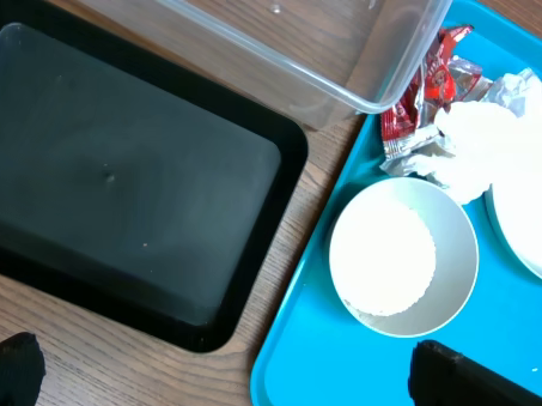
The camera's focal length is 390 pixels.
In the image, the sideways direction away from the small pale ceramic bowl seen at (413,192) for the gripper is left.
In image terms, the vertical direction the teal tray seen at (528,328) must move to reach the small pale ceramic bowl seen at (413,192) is up.
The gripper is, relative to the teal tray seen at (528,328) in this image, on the left.
